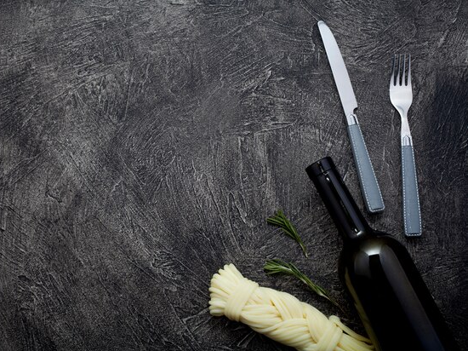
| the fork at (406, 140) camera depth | 89.7cm |
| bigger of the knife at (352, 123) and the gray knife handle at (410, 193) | the knife |
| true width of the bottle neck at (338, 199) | 2.8cm |
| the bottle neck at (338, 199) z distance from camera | 80.8cm |
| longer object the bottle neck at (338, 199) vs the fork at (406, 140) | the fork |
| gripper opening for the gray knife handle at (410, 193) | 1.5cm |
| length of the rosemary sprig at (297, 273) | 9.9cm |
